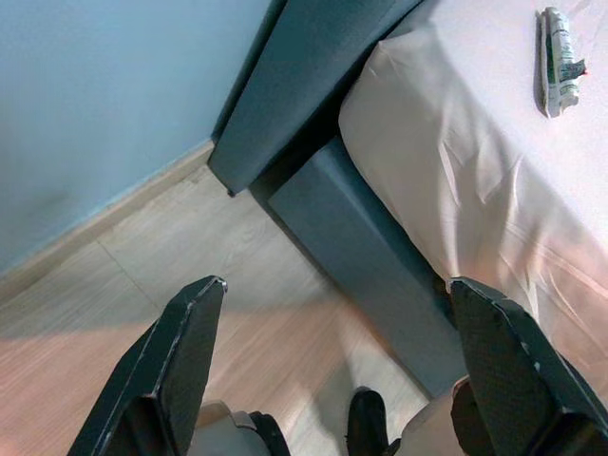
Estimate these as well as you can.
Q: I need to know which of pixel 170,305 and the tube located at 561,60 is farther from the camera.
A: tube located at 561,60
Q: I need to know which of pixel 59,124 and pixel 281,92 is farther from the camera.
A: pixel 281,92
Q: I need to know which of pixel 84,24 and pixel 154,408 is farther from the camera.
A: pixel 84,24
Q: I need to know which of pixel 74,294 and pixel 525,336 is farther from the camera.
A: pixel 74,294
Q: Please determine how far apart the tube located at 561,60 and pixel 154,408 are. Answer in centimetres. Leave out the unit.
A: 47.1
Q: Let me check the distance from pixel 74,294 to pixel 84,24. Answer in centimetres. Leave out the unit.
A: 44.6
